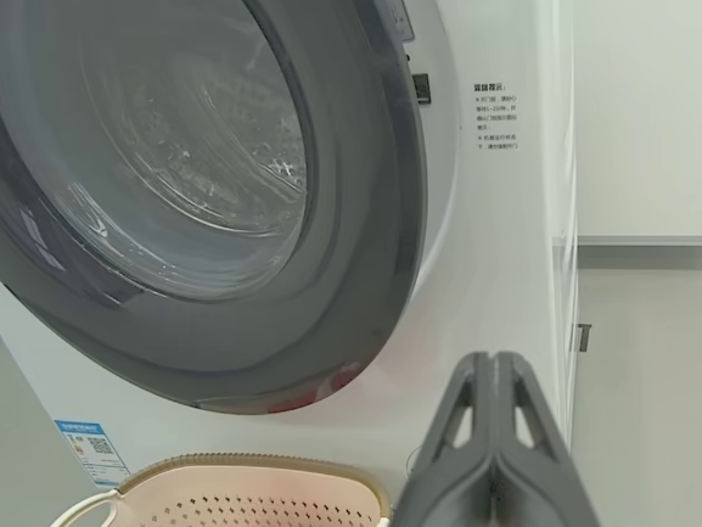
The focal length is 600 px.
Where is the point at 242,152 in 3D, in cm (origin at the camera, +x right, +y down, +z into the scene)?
(-8.5, -8.8, 51.7)

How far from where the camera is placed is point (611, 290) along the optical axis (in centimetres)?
96.6

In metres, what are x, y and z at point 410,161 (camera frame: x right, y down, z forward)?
(0.036, -0.061, 0.366)

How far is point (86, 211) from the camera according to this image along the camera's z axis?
0.57 meters

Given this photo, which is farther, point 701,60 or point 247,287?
point 701,60

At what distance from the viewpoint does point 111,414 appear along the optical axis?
0.67 m

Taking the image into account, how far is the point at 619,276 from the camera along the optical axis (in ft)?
3.28

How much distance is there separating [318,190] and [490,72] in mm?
135

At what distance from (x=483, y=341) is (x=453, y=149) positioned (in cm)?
15.5

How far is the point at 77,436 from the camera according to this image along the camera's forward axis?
70.5 cm

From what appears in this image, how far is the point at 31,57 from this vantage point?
52.5 cm

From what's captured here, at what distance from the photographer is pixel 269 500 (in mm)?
573

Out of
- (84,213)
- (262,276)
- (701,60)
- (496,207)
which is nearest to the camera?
(496,207)

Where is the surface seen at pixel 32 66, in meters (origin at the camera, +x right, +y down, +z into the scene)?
(-0.244, -0.152, 0.528)

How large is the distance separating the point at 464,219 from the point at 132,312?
297 mm

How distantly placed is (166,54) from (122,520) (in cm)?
39.9

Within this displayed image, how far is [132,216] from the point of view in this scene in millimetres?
581

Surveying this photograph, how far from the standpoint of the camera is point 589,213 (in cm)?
98.2

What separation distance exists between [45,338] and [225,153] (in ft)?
0.91

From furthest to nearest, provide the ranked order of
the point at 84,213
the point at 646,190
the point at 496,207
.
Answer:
the point at 646,190 > the point at 84,213 > the point at 496,207

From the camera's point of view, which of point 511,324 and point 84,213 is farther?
point 84,213

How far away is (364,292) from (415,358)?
0.10 meters

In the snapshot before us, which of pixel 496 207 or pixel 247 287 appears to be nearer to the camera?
pixel 496 207
